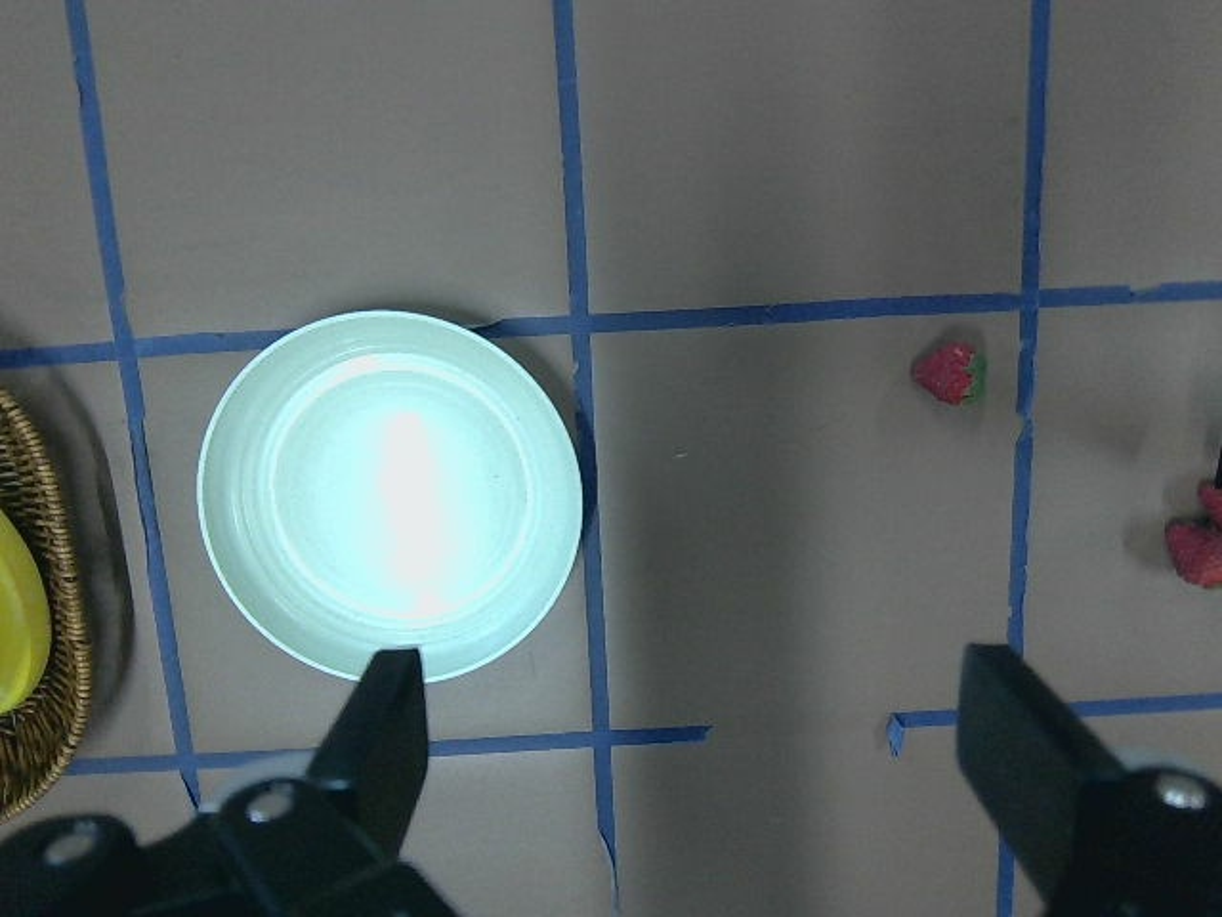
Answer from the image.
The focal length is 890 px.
- relative to the basket seen at 41,730, is the plate seen at 388,486 left or right in the picture? Return JSON.
- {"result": "right"}
- what sideways direction should the strawberry seen at 948,373 move in to be centred in the image horizontally? Return JSON.
- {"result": "left"}
- Based on the photo, is the strawberry seen at 948,373 narrow enough to grip with fingers that open to 2 in? Return JSON.
- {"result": true}
